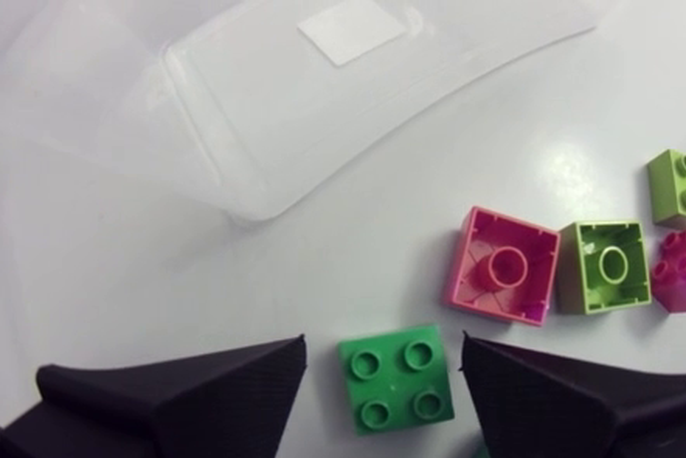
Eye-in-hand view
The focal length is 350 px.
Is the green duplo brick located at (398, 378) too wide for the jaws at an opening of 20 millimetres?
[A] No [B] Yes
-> [B]
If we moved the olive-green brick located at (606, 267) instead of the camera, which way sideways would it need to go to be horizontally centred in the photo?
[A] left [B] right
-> [A]
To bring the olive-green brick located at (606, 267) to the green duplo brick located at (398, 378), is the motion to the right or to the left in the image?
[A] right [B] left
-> [B]
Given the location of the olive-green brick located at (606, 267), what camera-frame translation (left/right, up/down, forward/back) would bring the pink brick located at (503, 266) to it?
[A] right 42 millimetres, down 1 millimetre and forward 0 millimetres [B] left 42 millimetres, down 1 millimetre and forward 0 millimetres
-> [A]
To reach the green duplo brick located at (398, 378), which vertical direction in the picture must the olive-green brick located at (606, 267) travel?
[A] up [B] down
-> [B]
